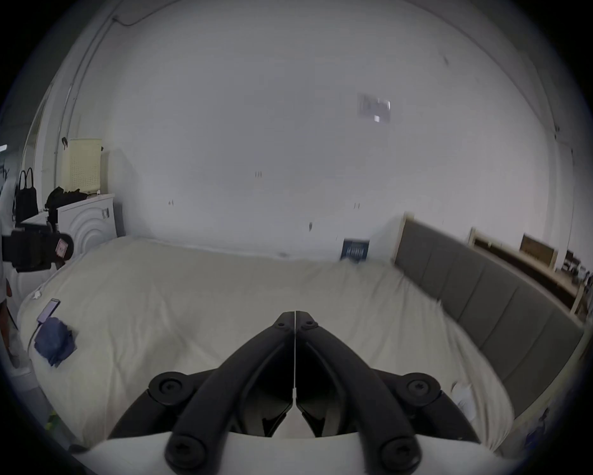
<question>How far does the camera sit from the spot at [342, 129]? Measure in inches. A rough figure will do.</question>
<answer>The depth is 37 inches.</answer>
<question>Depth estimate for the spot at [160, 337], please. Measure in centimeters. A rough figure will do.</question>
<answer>38 centimeters.</answer>
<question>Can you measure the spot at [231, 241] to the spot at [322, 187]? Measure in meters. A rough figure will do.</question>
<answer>Somewhere around 0.66 meters.</answer>
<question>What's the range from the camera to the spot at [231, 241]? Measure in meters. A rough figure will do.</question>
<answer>About 1.11 meters from the camera.</answer>
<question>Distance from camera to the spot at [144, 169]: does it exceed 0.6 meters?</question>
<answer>yes</answer>
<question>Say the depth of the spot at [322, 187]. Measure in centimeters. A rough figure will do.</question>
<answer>Looks like 103 centimeters.</answer>
